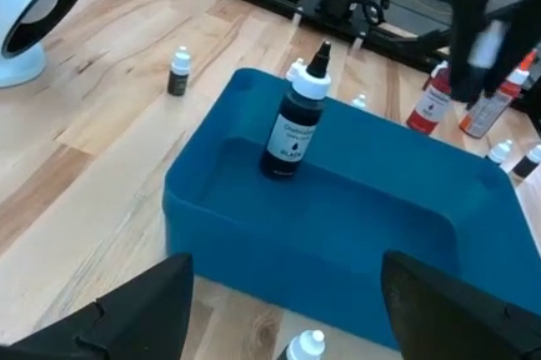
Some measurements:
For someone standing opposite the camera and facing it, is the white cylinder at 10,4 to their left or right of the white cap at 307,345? right
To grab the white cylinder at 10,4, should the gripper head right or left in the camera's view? left
